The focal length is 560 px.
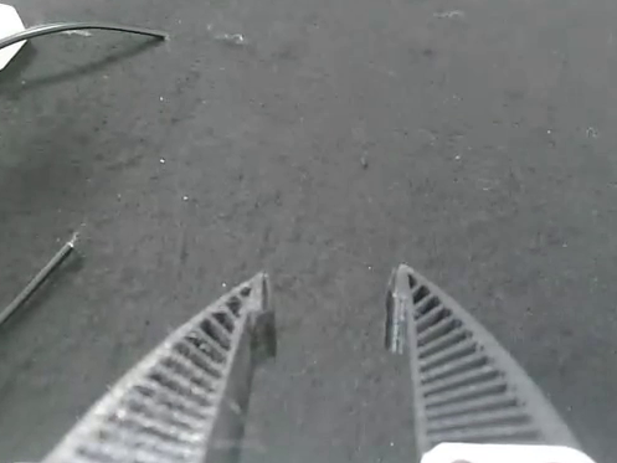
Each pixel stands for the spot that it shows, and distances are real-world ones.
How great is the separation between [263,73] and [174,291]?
124 millimetres

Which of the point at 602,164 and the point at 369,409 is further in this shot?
the point at 602,164

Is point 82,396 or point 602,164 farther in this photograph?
point 602,164

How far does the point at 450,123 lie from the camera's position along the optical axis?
0.264 metres

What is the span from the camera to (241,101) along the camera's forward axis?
0.902 feet

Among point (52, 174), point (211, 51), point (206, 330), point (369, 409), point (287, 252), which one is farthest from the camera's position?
point (211, 51)

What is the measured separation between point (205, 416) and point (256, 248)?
140 mm

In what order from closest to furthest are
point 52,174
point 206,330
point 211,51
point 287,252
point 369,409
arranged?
point 206,330 < point 369,409 < point 287,252 < point 52,174 < point 211,51

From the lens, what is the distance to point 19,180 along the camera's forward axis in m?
0.250

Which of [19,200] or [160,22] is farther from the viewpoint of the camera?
[160,22]

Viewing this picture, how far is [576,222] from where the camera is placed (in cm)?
23.3

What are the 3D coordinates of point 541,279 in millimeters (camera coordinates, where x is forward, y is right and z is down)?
(220, 91, 19)

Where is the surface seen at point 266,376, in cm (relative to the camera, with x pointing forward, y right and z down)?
(20.2, -1.5, 5.2)

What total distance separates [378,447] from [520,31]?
0.745 ft

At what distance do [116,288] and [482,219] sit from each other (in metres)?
0.151

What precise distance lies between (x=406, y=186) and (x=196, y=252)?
9.4 cm

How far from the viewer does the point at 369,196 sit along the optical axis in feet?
0.796

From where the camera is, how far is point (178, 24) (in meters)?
0.306

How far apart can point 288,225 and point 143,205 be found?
63mm

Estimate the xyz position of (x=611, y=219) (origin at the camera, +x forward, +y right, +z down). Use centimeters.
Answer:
(23.4, 12.7, -0.5)

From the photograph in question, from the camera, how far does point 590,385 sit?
198 millimetres

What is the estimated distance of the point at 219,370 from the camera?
0.102 metres

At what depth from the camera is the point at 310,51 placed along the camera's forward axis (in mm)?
293
